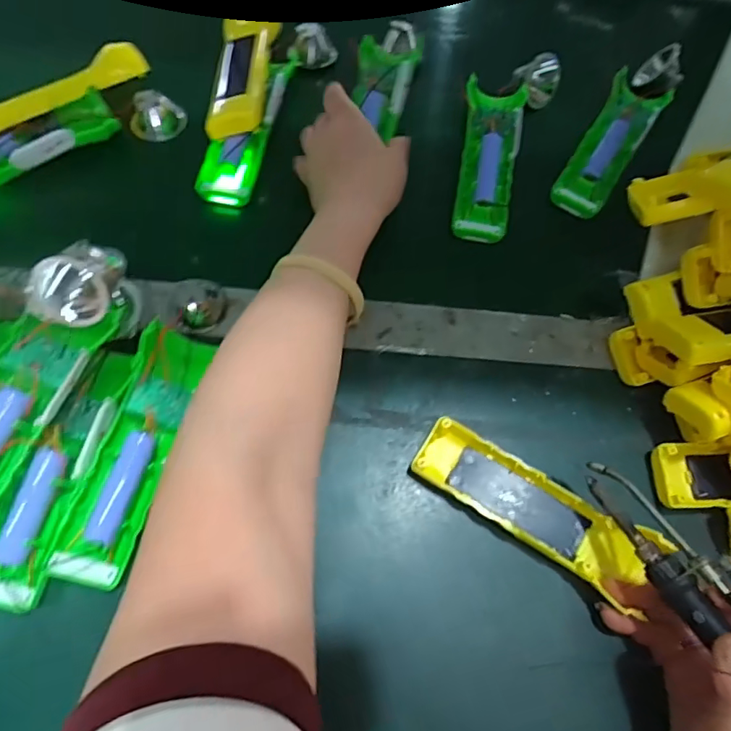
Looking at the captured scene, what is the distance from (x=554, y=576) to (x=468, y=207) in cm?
28.4

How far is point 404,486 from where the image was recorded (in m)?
0.36

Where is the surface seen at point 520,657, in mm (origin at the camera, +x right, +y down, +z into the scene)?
(96, 180, 330)

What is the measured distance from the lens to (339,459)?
0.36 m

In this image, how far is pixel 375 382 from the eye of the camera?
1.266ft

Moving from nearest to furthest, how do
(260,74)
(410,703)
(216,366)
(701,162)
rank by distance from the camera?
(216,366), (410,703), (701,162), (260,74)

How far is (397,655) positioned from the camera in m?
0.33

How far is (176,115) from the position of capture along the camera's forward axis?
1.574 ft

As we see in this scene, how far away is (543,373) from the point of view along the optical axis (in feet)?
1.31

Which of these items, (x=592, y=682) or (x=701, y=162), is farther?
(x=701, y=162)

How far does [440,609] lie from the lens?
33.8 cm

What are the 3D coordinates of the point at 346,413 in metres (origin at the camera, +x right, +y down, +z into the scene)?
(-0.013, 0.034, 0.374)

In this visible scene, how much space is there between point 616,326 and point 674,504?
13.4 centimetres

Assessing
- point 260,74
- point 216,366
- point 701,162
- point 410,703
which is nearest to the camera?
point 216,366

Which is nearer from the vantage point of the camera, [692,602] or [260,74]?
[692,602]

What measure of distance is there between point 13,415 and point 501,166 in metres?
0.40

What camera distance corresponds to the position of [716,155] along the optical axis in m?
0.36

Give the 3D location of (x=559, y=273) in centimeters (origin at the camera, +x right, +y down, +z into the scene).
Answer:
(19.9, -9.4, 55.0)

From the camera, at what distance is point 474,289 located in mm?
642

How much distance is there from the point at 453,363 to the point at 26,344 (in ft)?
0.93

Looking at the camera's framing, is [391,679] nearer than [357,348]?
Yes

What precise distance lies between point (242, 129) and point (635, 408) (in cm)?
37.5

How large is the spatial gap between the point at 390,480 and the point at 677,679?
201mm
